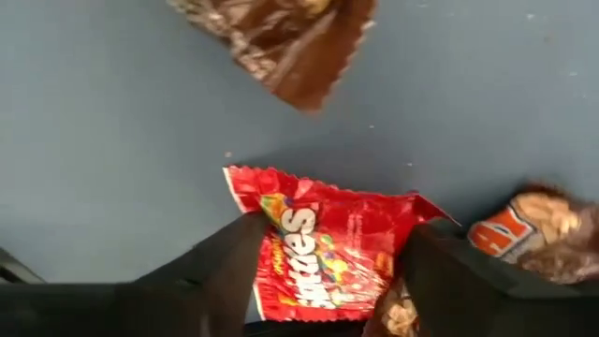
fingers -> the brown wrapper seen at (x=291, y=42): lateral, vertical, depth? left: 13 mm, up: 59 mm and back: 21 mm
